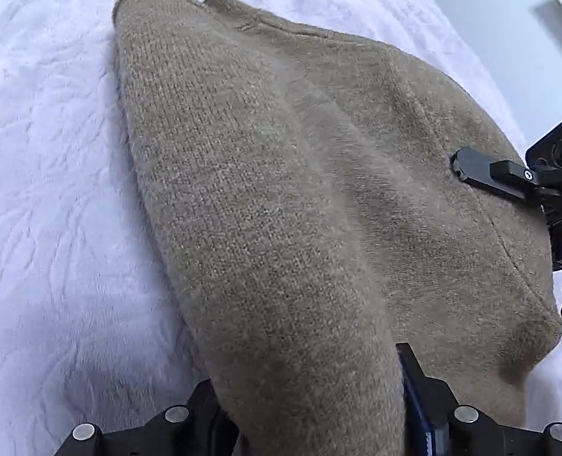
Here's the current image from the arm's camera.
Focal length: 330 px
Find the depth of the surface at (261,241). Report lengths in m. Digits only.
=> 0.112
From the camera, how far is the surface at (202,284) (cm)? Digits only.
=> 11.3
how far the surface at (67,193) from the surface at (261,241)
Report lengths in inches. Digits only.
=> 3.7
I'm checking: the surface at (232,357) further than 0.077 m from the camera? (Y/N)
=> Y
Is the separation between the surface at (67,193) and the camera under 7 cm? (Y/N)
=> N
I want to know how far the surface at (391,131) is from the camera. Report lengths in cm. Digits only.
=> 20.3
